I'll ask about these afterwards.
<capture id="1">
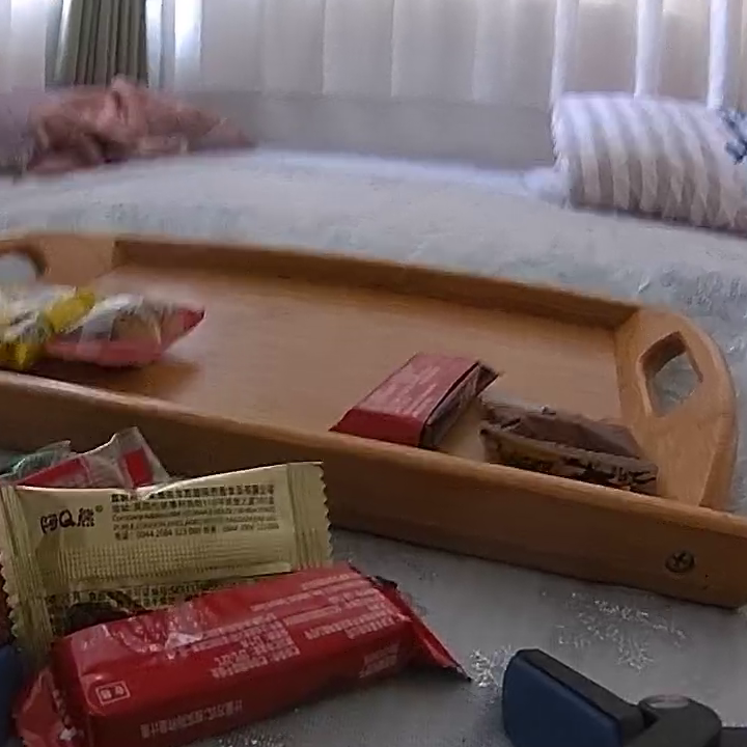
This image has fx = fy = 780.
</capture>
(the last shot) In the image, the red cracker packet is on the left.
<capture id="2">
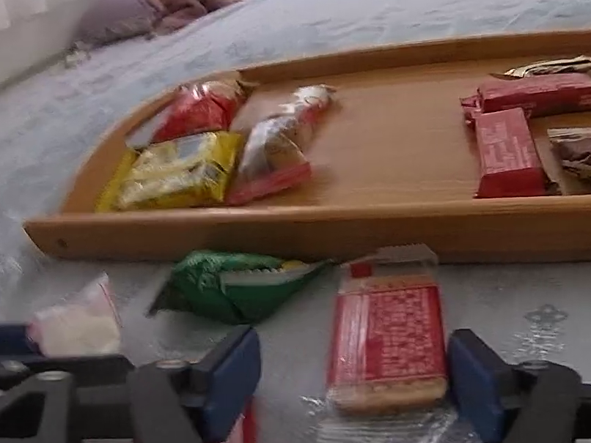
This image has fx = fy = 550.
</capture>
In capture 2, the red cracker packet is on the right.
